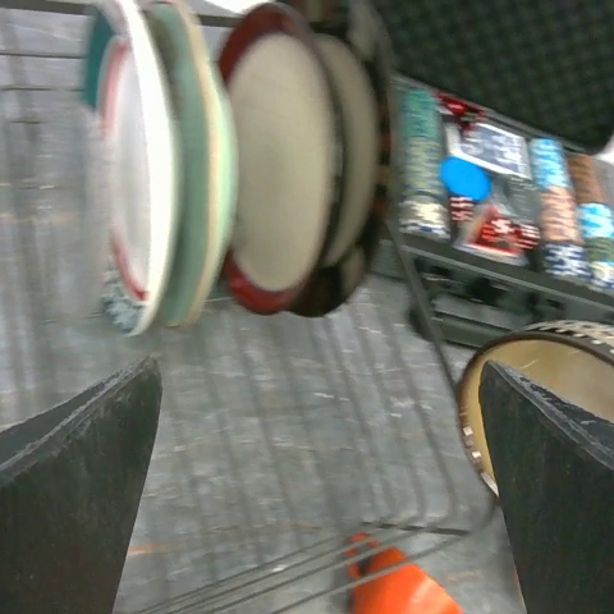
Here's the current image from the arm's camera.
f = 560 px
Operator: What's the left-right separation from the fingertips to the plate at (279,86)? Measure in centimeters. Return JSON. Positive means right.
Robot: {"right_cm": -3.0}
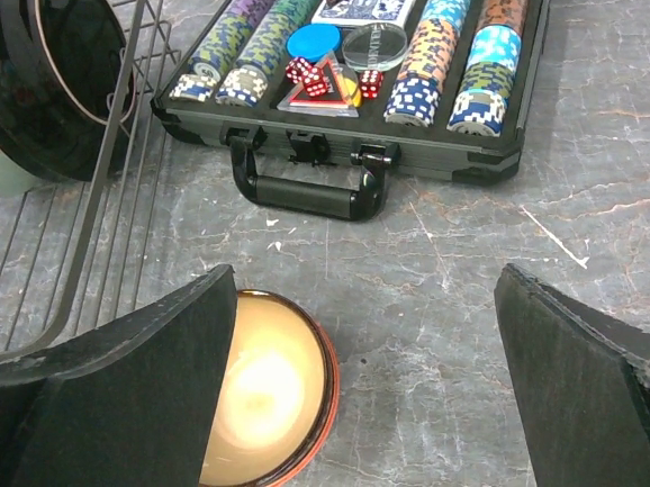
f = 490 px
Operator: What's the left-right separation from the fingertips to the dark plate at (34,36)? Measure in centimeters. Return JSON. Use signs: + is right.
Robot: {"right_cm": -24.1}
